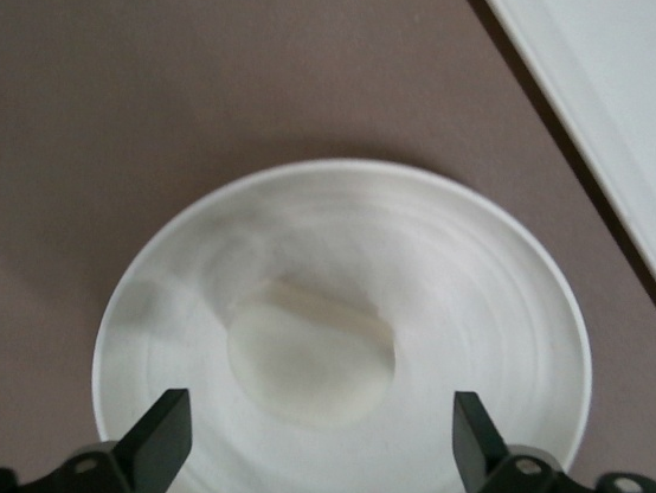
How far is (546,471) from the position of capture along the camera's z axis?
3.98 inches

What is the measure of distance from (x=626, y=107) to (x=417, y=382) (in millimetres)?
139

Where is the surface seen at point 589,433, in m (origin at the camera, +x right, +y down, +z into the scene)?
(0.124, 0.089, 0.211)

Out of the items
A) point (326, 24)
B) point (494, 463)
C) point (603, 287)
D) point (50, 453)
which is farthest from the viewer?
point (50, 453)

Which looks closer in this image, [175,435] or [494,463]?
[494,463]

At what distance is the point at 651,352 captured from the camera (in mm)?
199

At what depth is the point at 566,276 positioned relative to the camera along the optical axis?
190 mm

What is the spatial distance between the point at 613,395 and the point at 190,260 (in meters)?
0.20

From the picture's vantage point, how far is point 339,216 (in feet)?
0.60

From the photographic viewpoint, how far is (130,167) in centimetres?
18.2

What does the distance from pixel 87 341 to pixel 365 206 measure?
0.440 ft

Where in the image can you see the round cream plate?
(523, 312)

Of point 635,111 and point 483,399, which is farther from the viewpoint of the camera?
point 483,399

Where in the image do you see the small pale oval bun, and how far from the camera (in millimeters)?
(312, 353), 196 millimeters

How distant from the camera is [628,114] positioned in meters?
0.17

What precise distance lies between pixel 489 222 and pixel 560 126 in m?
0.05

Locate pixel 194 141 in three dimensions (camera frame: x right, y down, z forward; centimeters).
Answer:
(-5.1, -4.0, 17.9)

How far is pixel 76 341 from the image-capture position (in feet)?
0.67

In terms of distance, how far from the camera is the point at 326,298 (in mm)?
194
